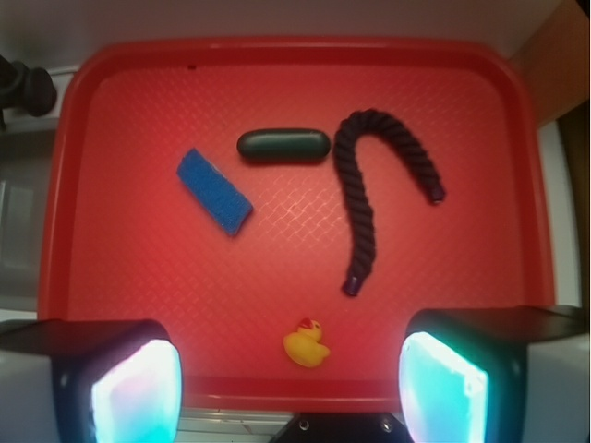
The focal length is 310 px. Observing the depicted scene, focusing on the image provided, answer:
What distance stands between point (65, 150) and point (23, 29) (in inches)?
4.73

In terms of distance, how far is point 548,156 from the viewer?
0.248 metres

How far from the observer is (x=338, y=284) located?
23.6 centimetres

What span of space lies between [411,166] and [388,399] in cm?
17.6

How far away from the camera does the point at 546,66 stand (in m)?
0.219

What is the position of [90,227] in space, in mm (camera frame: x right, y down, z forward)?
(-160, 1, 250)

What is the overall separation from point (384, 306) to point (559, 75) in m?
0.226

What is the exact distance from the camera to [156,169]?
0.254 metres

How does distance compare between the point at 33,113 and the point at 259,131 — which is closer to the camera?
the point at 259,131

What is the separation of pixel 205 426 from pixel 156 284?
116 millimetres

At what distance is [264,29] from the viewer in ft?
0.819

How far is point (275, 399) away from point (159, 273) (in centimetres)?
13.1

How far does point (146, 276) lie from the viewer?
0.243 meters

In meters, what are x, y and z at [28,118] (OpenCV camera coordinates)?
(-0.245, -0.104, 0.273)

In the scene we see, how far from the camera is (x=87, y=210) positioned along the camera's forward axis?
0.252m

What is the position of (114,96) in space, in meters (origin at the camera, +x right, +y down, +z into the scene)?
(-0.150, -0.117, 0.266)

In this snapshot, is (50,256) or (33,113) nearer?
(50,256)

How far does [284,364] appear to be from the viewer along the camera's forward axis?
231mm

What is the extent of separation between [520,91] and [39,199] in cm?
43.4

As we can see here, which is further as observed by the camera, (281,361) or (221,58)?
(221,58)

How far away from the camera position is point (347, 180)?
236mm
